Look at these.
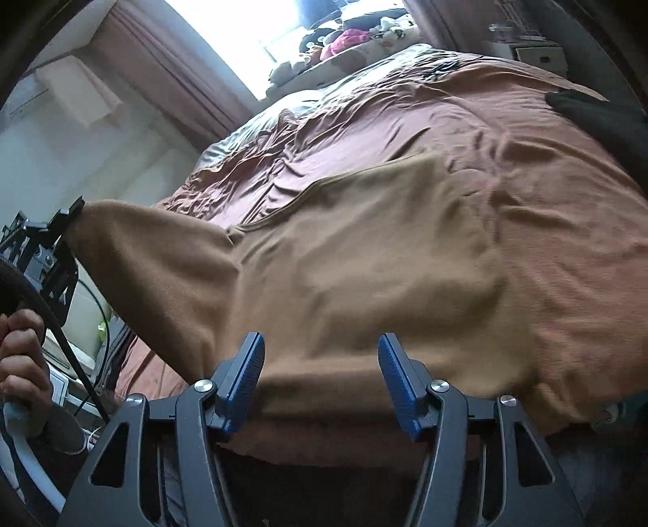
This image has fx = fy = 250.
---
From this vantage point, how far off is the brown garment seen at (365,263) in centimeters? About 22.2 cm.
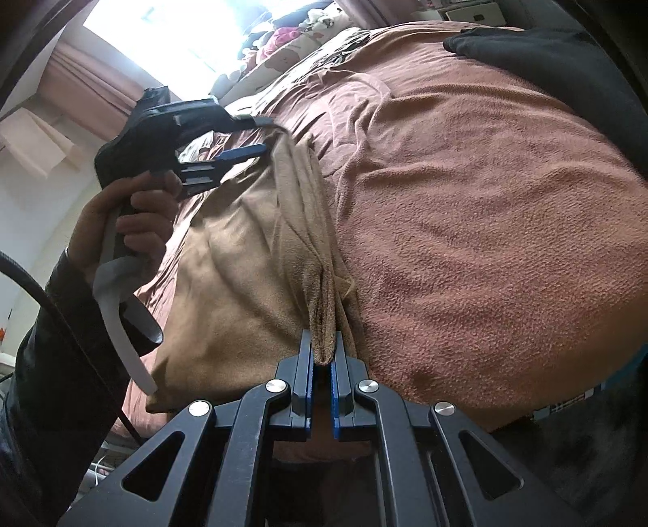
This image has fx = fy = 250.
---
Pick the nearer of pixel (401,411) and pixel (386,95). Pixel (401,411).
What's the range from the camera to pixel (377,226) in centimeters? About 16.4 cm.
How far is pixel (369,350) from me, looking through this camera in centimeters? About 12.3 cm.
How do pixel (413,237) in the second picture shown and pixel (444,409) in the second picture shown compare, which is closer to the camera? Pixel (444,409) in the second picture shown.
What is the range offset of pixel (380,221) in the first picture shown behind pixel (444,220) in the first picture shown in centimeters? About 4.5 cm.
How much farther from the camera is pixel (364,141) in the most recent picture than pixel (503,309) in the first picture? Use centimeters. 7.7 cm.
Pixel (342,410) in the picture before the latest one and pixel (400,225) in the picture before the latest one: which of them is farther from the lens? Pixel (400,225) in the picture before the latest one.
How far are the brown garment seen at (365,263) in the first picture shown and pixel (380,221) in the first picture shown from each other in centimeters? About 5.2 cm.
